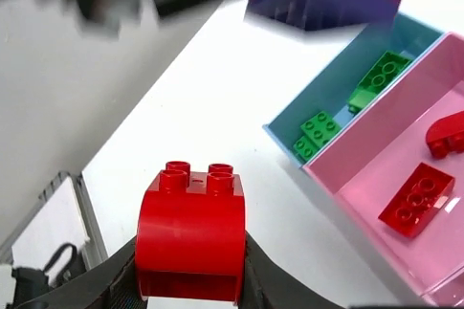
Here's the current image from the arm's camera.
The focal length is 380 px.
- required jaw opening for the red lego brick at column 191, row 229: 33 mm
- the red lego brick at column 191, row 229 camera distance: 113 mm
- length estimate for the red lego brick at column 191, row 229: 48 mm
